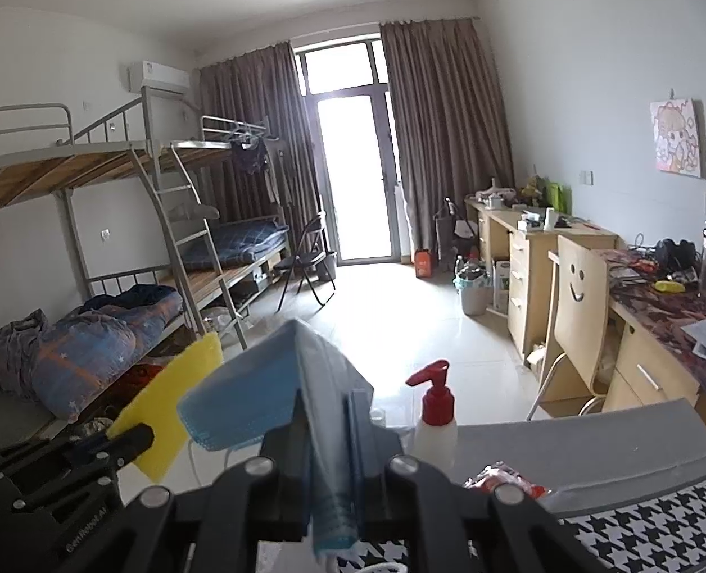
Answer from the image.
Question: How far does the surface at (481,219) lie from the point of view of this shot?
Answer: Close to 260.6 cm.

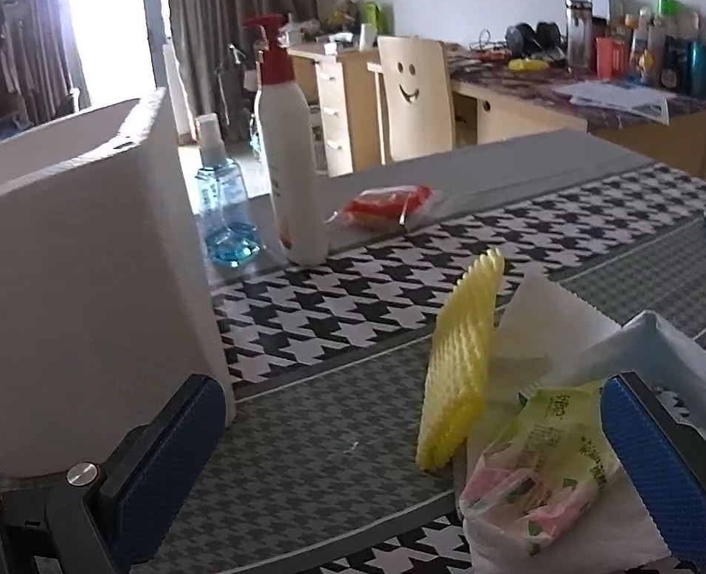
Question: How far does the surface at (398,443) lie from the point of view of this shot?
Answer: Close to 22.2 cm.

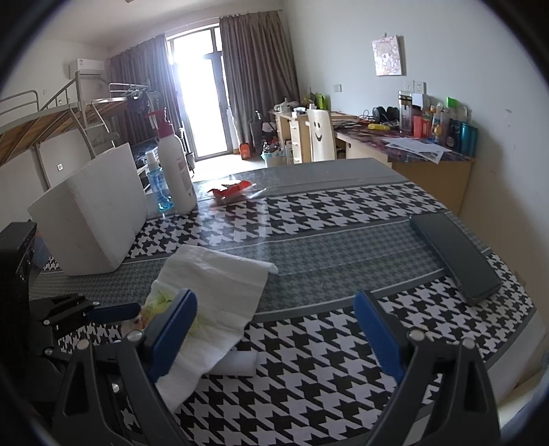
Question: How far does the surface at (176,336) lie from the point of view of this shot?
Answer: Close to 8.1 cm.

